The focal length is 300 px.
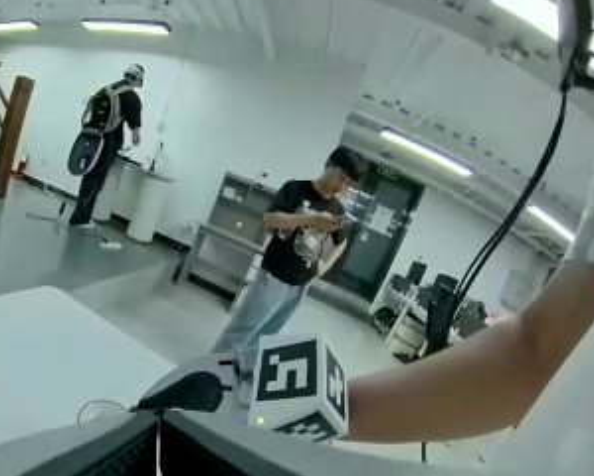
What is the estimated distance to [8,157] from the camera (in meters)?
2.021

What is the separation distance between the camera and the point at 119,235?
2.822m

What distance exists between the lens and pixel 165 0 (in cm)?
270.1

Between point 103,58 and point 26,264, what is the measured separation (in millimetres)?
3282

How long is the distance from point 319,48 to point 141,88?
215.3 cm

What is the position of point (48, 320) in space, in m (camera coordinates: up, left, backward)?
(-0.181, 0.526, -0.478)

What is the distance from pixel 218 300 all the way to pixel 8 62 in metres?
5.072

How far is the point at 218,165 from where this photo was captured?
3.347 metres

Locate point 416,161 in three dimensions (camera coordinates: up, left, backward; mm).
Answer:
(1165, -1892, -4921)

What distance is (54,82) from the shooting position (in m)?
3.068

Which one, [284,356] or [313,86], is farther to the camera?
[313,86]

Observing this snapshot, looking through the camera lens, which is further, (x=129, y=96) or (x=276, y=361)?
(x=129, y=96)

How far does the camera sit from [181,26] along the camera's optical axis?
320.4 cm

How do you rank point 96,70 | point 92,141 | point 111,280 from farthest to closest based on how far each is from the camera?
point 96,70 → point 92,141 → point 111,280

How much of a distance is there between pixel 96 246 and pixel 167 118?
1.912 meters

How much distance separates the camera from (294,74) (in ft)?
10.991

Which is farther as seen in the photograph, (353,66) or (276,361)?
(353,66)

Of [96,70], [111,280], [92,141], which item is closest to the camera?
[111,280]

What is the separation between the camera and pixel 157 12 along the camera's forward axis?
9.652 ft

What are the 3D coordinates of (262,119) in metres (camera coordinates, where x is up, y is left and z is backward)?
(1.333, 0.329, -3.361)

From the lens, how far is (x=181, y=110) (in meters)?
3.277

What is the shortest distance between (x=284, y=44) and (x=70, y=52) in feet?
9.681

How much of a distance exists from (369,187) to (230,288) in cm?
324.2
